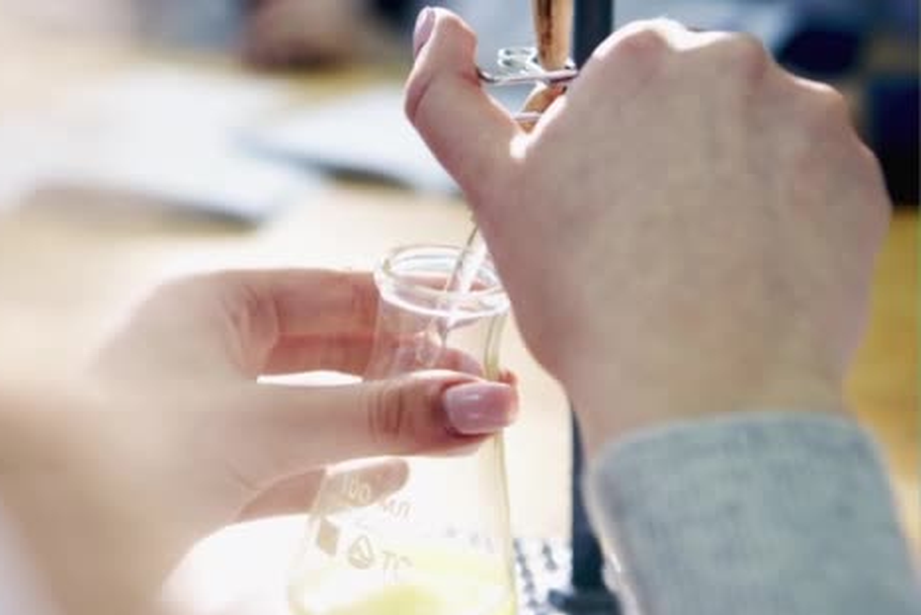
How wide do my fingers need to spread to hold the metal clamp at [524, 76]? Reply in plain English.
The breadth of the metal clamp at [524, 76] is about 23 millimeters.
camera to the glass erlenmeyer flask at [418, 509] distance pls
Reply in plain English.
As far as I can tell, the glass erlenmeyer flask at [418, 509] is 483 millimeters from the camera.
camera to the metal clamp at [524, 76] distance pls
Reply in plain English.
As far as I can tell, the metal clamp at [524, 76] is 431 millimeters from the camera.
